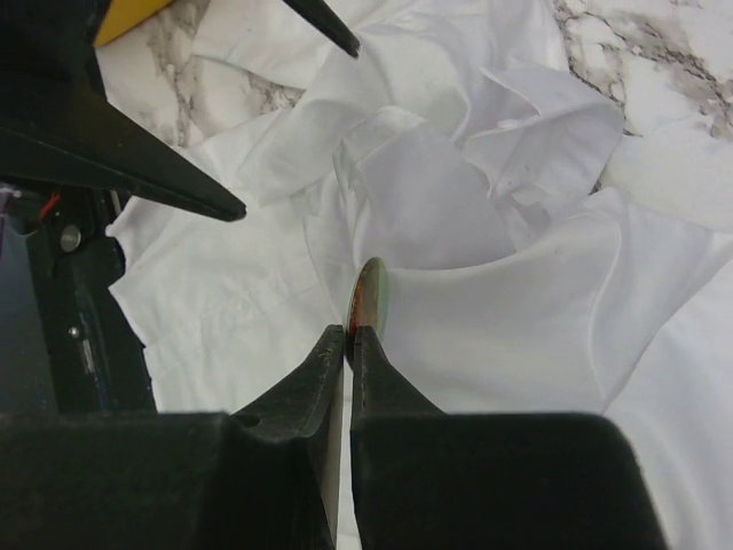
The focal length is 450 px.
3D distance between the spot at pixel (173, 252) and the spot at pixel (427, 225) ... 320 mm.
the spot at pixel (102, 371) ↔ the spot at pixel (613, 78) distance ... 516 mm.
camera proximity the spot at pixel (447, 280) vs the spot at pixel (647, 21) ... The spot at pixel (447, 280).
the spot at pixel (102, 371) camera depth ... 450 mm.
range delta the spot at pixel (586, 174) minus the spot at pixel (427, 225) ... 111 mm.
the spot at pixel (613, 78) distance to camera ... 306 mm.
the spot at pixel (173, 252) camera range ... 427 mm.
